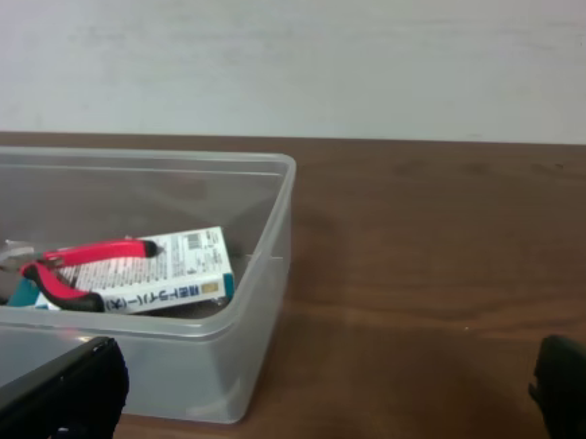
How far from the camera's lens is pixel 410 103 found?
56.7cm

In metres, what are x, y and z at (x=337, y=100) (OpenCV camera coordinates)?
(0.061, -0.161, 0.585)

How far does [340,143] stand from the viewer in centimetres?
60.0

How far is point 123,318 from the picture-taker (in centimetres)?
22.3

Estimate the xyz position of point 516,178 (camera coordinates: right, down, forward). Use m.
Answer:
(0.261, -0.048, 0.490)

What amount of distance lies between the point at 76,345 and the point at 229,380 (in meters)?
0.081

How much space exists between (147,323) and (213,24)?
459mm

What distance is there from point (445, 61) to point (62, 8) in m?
0.509

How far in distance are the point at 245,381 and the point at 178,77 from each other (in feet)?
1.559

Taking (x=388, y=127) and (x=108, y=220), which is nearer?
(x=108, y=220)

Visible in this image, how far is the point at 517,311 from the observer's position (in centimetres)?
32.2

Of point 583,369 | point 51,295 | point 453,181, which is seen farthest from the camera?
point 453,181

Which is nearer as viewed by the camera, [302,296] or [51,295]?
[51,295]

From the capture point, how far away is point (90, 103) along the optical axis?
0.667 meters

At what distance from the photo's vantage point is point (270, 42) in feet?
1.844

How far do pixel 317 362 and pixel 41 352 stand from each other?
0.163m

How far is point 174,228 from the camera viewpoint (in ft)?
1.344

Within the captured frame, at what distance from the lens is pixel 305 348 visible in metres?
0.311

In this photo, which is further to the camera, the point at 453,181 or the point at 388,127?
the point at 388,127

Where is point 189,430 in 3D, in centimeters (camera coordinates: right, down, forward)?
(-6.1, 12.6, 26.6)

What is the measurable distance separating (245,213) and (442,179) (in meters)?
0.248

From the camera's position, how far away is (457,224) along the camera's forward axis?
423mm

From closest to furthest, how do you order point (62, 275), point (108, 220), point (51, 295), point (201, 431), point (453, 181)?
point (201, 431) → point (51, 295) → point (62, 275) → point (108, 220) → point (453, 181)
